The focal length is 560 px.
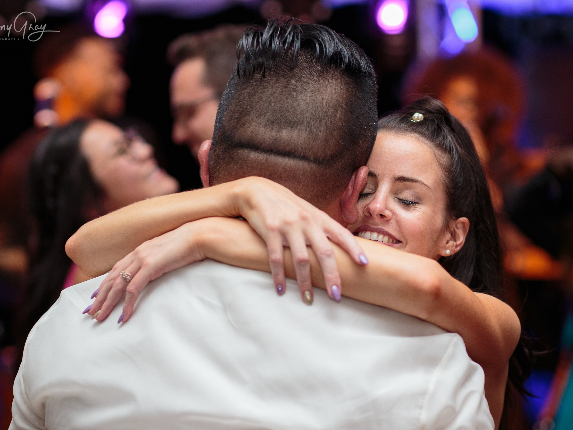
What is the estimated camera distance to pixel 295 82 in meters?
1.13

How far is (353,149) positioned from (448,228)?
56 cm

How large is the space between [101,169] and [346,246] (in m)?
1.80

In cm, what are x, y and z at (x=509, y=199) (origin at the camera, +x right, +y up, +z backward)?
(160, 11, -402)

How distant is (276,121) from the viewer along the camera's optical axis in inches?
44.0

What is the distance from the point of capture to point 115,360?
101 centimetres

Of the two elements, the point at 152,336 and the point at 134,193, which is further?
the point at 134,193

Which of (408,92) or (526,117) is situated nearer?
(408,92)

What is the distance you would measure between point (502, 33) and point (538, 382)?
3583mm

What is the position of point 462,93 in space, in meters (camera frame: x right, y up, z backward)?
(1.23, 0.85, -3.95)

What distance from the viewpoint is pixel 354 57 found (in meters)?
1.19

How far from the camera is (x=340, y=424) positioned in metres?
0.94

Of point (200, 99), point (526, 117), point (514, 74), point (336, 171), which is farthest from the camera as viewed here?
point (526, 117)

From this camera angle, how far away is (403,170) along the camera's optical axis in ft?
4.95

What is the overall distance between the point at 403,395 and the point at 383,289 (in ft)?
0.59

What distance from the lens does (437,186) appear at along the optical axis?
5.11 ft

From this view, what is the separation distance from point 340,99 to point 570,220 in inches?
142

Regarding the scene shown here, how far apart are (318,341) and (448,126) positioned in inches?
39.2

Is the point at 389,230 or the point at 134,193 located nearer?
the point at 389,230

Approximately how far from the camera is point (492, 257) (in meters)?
1.72

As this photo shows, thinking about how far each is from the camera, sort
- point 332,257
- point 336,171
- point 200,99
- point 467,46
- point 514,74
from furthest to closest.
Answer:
point 467,46 > point 514,74 > point 200,99 > point 336,171 > point 332,257

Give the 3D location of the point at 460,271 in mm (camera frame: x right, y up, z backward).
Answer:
(530, -173, -1712)

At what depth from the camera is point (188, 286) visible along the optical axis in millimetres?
1047
